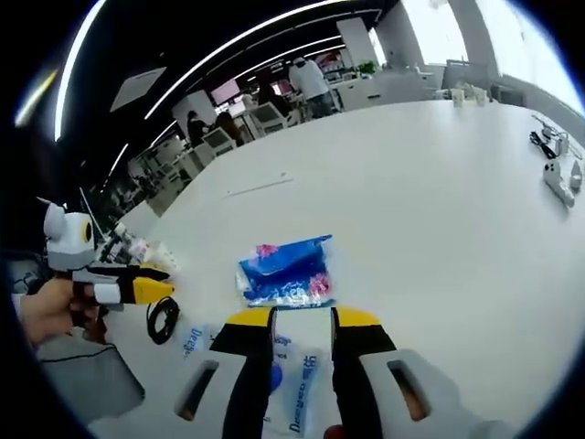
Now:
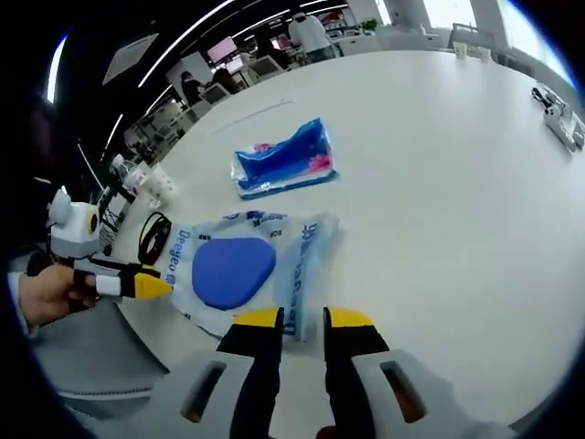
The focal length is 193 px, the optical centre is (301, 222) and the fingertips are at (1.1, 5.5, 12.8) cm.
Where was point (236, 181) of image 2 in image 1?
[241, 292]
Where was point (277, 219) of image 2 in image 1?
[282, 344]
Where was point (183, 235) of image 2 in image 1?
[195, 333]
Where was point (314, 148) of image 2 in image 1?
[315, 266]
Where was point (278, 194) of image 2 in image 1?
[282, 311]
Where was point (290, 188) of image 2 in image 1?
[293, 308]
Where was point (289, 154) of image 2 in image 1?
[291, 271]
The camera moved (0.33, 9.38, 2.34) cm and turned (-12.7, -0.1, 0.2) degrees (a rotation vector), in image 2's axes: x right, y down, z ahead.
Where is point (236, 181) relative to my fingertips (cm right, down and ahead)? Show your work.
Match in image 1: (241, 292)
Lens distortion: too large to triangulate
Depth ≈ 24.1 cm
Right of the camera ≈ -8.6 cm
Down from the camera ≈ -5.4 cm
From the fingertips = (right, down, depth) - fingertips = (-8.6, -5.4, 24.1) - (1.1, 5.5, 12.8) = (-9.7, -10.9, 11.3) cm
Is that point where the fingertips would close? no
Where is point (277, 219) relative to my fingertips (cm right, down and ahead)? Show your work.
Match in image 1: (282, 344)
Lens distortion: too large to triangulate
Depth ≈ 18.5 cm
Right of the camera = (x - centre x) * depth / focal length = (277 - 301) * 18.5 / 193 = -2.3 cm
Down from the camera = (y - centre y) * depth / focal length = (219 - 222) * 18.5 / 193 = -0.3 cm
From the fingertips = (right, down, depth) - fingertips = (-2.3, -0.3, 18.5) - (1.1, 5.5, 12.8) = (-3.4, -5.8, 5.7) cm
Is that point where the fingertips would close? no
